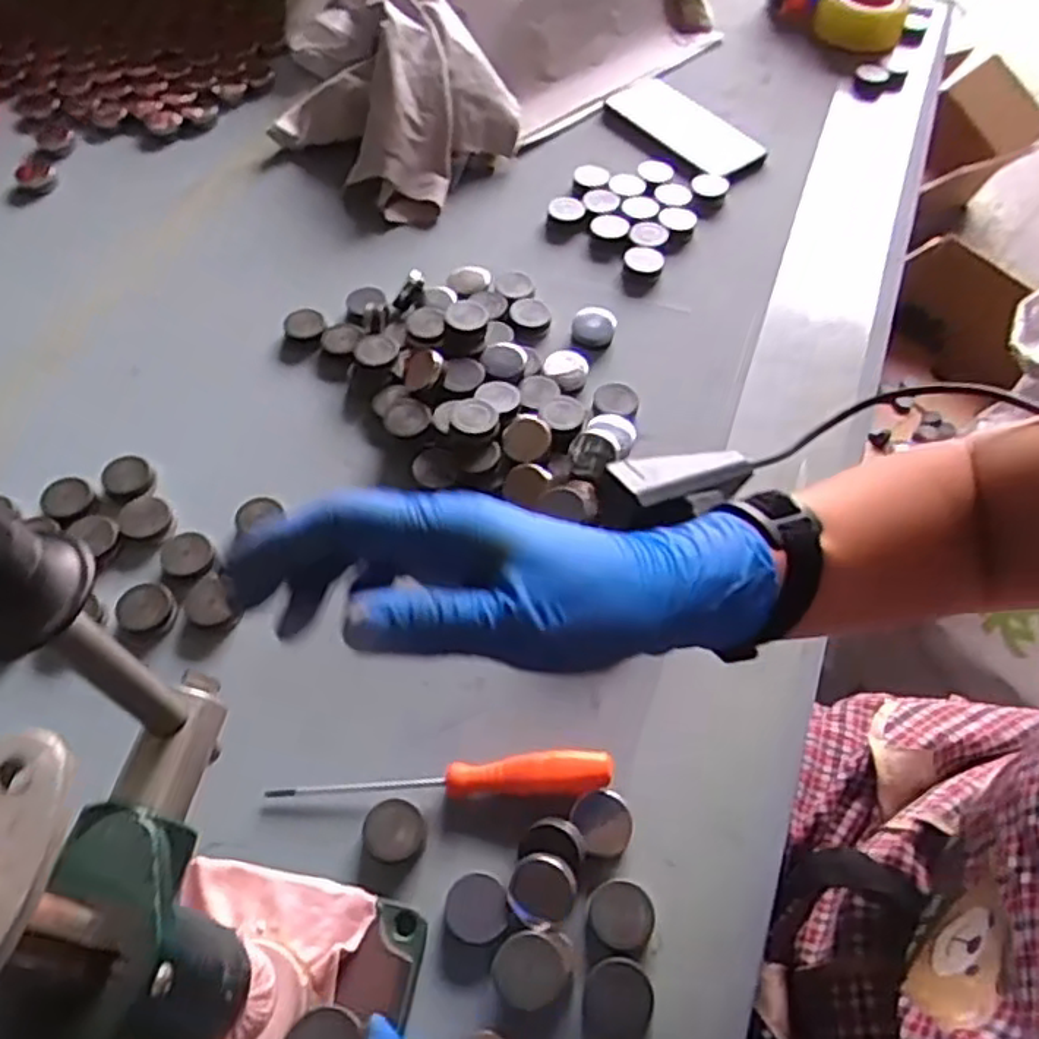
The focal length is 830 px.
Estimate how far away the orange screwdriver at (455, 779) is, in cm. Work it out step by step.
Edge pixels: (283, 788), (609, 786)
True span across the view ≈ 17.8 cm
Apparent span = √((609 - 283)² + (788 - 786)²) = 326 px
Distance = focal length × true span / apparent span = 830 × 17.8 / 326 = 45.3 cm
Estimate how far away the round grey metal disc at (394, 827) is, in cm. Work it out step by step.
Edge pixels: (393, 797), (393, 865)
True span across the view ≈ 3.5 cm
Apparent span = 865 - 797 = 68 px
Distance = focal length × true span / apparent span = 830 × 3.5 / 68 = 42.7 cm
